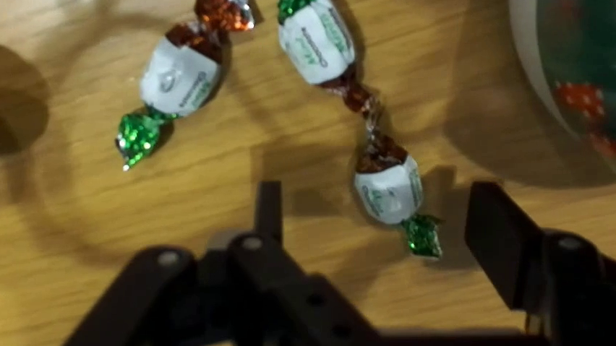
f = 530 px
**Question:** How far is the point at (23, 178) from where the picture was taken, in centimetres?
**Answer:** It's roughly 17.6 centimetres from the lens.

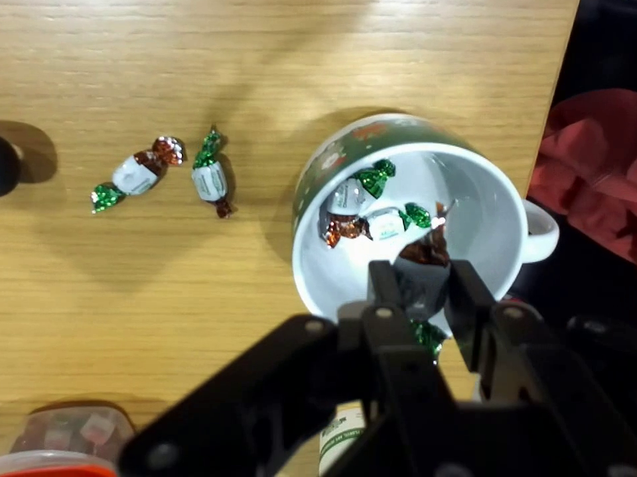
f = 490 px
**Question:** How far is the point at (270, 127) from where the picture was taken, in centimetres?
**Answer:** It's roughly 29.0 centimetres from the lens.

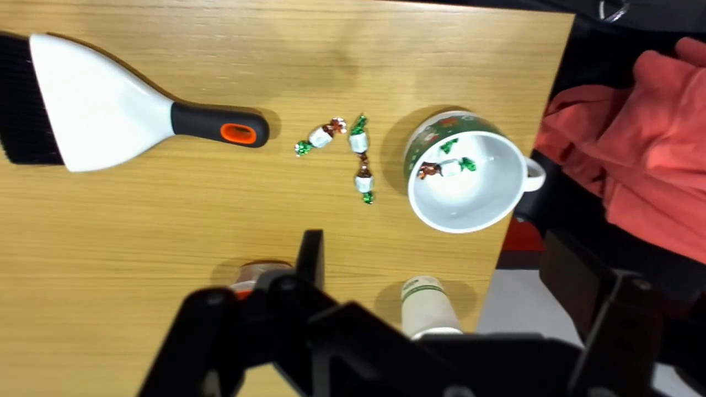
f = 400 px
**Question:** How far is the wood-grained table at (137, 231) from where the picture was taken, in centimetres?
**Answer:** It's roughly 52.5 centimetres from the lens.

